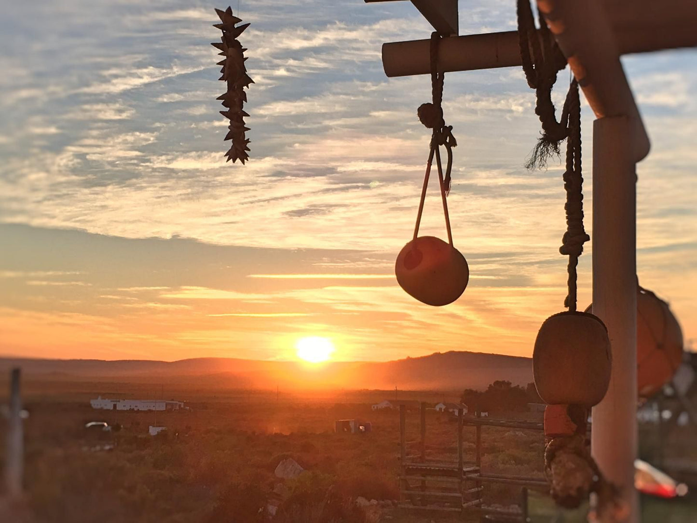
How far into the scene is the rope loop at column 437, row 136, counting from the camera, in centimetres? 239.0
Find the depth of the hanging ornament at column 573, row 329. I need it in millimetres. 1991
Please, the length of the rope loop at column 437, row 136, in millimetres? 401
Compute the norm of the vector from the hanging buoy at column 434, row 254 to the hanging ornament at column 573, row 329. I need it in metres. 0.377
